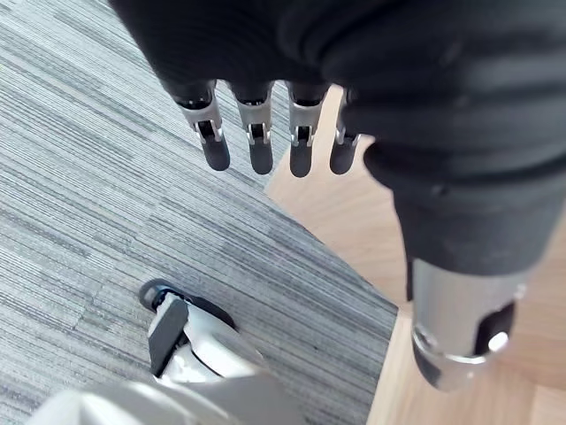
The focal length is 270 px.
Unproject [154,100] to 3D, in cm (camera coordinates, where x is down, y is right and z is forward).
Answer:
(-26.3, -29.9, 58.7)

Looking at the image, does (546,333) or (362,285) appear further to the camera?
(362,285)

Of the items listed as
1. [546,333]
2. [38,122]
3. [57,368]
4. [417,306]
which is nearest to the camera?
[417,306]

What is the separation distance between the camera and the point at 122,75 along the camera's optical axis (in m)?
0.578

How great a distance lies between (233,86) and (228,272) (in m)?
0.500

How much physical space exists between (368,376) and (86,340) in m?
0.554

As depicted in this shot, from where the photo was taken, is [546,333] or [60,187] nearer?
[546,333]

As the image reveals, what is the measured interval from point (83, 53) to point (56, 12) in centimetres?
11.6

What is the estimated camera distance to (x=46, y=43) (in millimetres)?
544

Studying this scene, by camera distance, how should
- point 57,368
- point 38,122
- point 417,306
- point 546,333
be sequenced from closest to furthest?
point 417,306 < point 546,333 < point 57,368 < point 38,122

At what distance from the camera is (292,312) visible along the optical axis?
0.570 metres

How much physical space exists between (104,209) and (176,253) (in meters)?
0.155

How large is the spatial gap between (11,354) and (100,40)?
2.062 feet

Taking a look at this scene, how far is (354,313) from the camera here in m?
0.611

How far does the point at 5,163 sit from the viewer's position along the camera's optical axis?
479mm

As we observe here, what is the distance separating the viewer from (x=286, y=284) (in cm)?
58.1

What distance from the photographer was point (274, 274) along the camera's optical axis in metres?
0.579

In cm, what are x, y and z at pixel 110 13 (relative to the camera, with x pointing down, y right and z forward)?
(-46.8, -40.8, 60.1)

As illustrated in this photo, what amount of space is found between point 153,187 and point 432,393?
0.710 m

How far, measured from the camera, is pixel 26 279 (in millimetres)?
451

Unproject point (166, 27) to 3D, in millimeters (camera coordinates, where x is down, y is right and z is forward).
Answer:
(-40, -26, 56)

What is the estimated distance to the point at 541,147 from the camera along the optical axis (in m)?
0.038
